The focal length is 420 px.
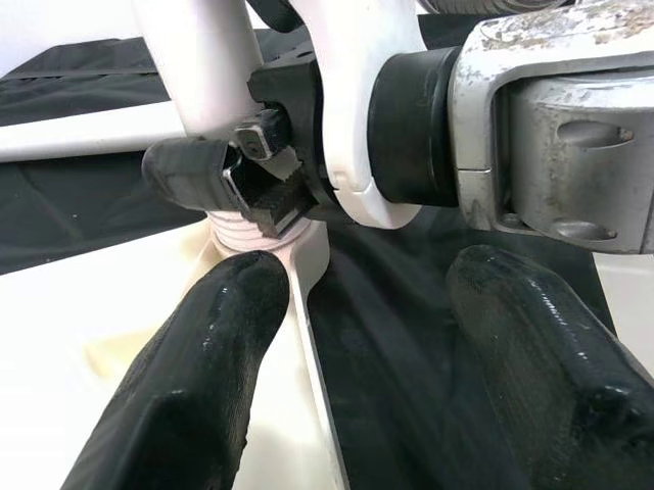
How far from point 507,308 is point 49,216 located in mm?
288

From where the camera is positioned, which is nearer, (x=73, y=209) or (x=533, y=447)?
(x=533, y=447)

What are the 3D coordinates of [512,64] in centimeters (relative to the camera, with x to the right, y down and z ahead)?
(3.5, -3.4, 7.9)

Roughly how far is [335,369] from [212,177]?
0.10m

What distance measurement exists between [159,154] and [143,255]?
91 millimetres

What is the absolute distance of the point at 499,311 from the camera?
0.249ft

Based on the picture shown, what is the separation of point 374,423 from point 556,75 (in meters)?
0.13

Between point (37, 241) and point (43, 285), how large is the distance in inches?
1.83

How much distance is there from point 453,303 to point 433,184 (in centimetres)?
3.0

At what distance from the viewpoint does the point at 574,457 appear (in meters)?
0.06

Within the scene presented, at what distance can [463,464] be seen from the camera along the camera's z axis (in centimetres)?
14.3

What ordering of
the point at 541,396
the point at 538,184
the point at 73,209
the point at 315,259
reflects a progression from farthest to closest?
the point at 73,209, the point at 315,259, the point at 538,184, the point at 541,396

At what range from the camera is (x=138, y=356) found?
0.216 feet

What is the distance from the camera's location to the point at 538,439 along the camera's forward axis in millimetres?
64

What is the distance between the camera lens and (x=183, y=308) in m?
0.07

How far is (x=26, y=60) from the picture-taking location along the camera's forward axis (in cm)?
50.6

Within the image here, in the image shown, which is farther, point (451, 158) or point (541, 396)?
point (451, 158)

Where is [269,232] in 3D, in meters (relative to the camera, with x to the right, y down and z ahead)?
(-0.019, -0.003, 0.131)

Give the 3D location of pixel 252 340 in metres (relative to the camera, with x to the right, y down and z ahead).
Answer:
(-0.014, 0.018, 0.076)

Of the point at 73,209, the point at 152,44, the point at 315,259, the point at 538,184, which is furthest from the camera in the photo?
the point at 73,209

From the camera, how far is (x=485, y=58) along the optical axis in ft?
0.27

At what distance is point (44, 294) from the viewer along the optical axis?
215 millimetres

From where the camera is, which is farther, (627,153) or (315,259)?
(315,259)
